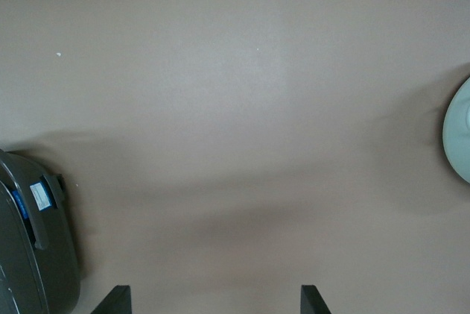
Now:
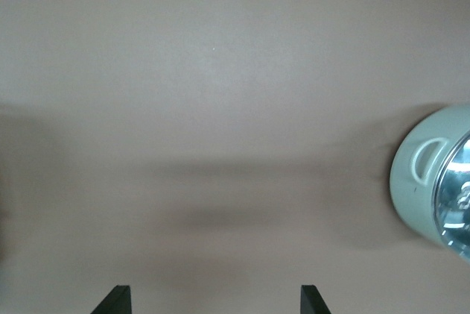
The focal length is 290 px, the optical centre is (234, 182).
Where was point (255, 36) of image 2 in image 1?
[293, 30]
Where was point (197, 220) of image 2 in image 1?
[262, 210]
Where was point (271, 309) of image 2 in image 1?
[344, 286]
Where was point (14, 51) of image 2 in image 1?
[85, 84]
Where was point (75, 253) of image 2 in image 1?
[155, 258]
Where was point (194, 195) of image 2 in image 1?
[257, 186]
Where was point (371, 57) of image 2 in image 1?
[406, 29]
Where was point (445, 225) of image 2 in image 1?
out of view
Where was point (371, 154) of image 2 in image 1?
[420, 121]
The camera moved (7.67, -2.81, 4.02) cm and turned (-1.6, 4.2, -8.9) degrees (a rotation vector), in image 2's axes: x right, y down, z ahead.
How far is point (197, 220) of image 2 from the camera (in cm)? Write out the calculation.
Match in image 1: (262, 210)
Lens distortion: small
Without the rotation = (262, 210) rotated by (1.6, -4.2, 8.9) degrees = (237, 204)
Disparity in x = 237 - 197 = 40 px
Pixels from centre = 237 - 234 = 3 px
Depth = (focal length · move right - pixels from centre · move ahead) / disparity = (290 · 7.67 - 3 · 4.02) / 40 = (2224.3 - 12.06) / 40 = 2212.24 / 40 = 55.3 cm
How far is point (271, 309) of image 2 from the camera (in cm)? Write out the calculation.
Match in image 1: (344, 286)
Lens distortion: small
Without the rotation = (344, 286) rotated by (1.6, -4.2, 8.9) degrees = (303, 288)
Disparity in x = 303 - 271 = 32 px
Pixels from centre = 303 - 234 = 69 px
Depth = (focal length · move right - pixels from centre · move ahead) / disparity = (290 · 7.67 - 69 · 4.02) / 32 = (2224.3 - 277.38) / 32 = 1946.92 / 32 = 60.8 cm
